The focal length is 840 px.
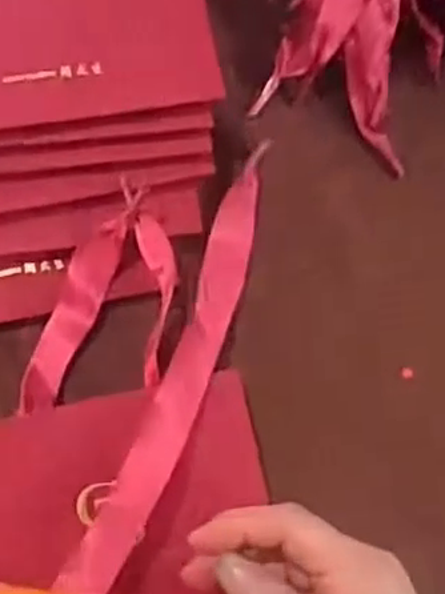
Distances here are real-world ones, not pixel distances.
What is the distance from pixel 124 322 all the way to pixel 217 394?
0.06 metres

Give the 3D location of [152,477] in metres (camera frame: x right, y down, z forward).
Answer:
(-0.029, 0.074, 0.337)

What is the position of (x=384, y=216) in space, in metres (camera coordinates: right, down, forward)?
(0.078, -0.038, 0.417)

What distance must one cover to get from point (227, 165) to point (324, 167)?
0.156 feet

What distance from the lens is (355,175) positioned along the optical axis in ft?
1.37

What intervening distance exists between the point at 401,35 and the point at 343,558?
250 millimetres

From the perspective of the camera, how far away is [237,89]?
0.41m

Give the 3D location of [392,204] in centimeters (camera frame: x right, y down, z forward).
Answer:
(8.2, -4.4, 41.7)

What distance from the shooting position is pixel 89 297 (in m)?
0.38

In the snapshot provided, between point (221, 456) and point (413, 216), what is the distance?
15.1 centimetres

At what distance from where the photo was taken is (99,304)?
14.92 inches

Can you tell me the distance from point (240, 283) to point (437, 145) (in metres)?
0.12

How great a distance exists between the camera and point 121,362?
38.7cm

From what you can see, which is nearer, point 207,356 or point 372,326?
point 207,356

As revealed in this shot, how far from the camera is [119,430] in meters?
0.36

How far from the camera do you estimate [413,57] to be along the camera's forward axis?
0.42m

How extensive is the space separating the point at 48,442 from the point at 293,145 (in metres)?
0.18

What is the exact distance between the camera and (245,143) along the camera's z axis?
1.346ft

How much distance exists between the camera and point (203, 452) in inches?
14.45
